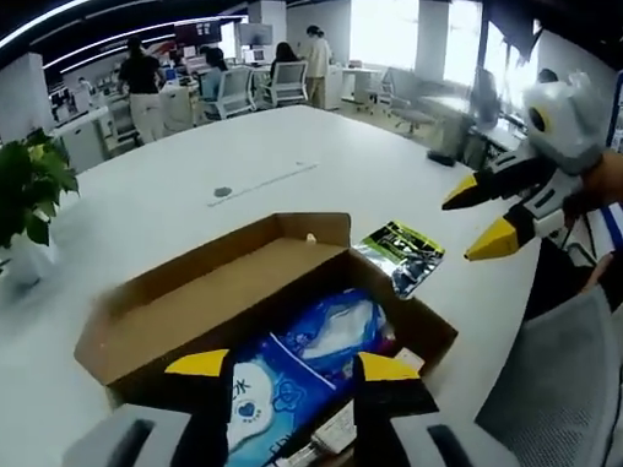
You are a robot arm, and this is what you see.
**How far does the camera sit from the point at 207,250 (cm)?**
34.1 cm

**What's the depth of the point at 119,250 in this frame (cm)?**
38.9 cm

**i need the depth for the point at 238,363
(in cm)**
22.7 cm

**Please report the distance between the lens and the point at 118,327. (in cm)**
23.8 cm

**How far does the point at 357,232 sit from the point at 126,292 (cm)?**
37.7 cm

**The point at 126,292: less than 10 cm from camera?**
no

